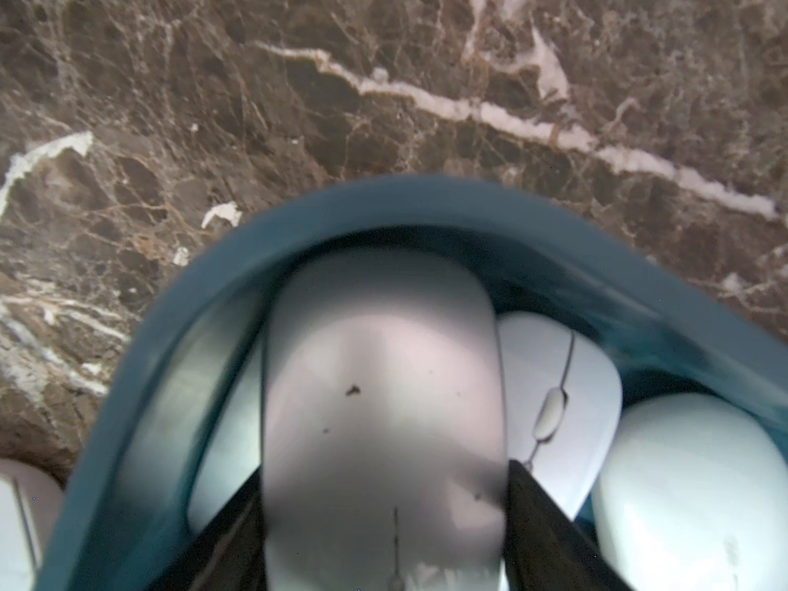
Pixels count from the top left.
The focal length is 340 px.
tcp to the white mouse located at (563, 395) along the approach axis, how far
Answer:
13 millimetres
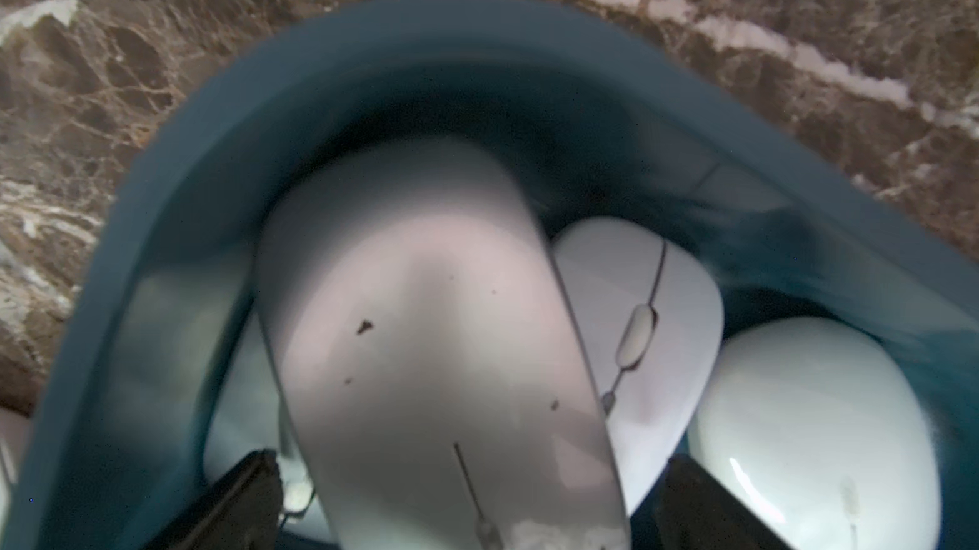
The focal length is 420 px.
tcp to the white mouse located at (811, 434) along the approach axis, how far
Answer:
12 millimetres
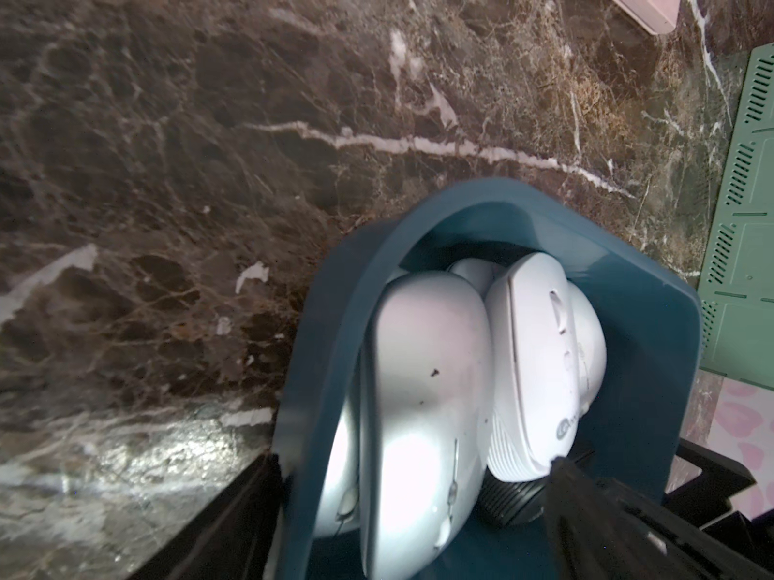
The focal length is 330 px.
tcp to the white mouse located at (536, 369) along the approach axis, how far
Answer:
36 millimetres
